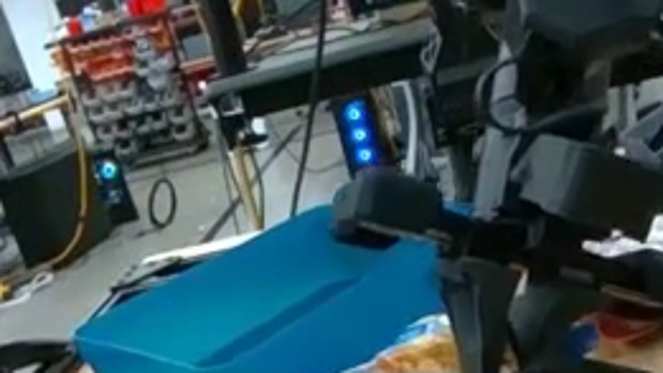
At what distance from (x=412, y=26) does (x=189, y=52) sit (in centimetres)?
413.8

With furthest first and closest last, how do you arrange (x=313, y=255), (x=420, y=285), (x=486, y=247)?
1. (x=313, y=255)
2. (x=420, y=285)
3. (x=486, y=247)

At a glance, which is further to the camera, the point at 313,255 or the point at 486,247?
the point at 313,255

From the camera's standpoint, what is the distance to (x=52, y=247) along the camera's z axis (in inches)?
174.55

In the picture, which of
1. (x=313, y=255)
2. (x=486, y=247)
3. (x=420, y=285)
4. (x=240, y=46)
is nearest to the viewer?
(x=486, y=247)

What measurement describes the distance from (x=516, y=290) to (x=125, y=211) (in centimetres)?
453.1

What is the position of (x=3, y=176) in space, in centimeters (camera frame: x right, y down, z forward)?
(-167.9, -4.2, 432.5)

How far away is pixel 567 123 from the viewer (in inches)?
15.47

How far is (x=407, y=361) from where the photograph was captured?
0.422m

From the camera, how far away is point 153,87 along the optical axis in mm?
5144

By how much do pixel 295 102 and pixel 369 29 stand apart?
0.534ft

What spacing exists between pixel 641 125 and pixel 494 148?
37.4 centimetres

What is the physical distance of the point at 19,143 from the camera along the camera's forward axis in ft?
16.792

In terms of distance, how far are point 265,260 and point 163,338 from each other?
0.112 metres

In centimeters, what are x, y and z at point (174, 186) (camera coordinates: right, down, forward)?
(-94.4, 1.2, 504.1)

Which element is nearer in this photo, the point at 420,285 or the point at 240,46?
the point at 420,285

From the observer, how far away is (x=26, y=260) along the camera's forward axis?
14.662ft

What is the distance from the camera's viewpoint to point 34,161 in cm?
447.3

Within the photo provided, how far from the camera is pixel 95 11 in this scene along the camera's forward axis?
16.514ft

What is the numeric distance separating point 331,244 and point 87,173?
405.8cm

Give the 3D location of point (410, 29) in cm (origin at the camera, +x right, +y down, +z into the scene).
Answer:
(11.3, -22.1, 121.3)

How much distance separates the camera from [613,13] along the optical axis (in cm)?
33.8

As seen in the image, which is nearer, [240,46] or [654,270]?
[654,270]
